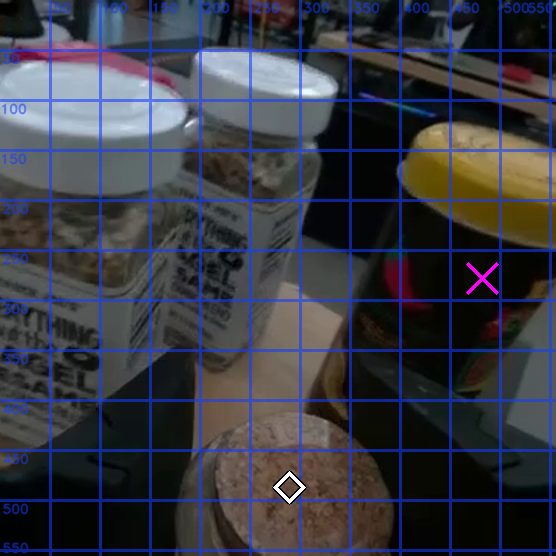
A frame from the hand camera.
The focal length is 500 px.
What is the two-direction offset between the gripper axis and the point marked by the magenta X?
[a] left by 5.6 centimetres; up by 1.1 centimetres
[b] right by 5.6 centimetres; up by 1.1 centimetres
[b]
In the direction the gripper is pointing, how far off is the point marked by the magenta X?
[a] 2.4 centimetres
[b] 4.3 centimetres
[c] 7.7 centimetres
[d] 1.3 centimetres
[a]
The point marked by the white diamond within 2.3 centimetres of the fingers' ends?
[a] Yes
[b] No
[b]
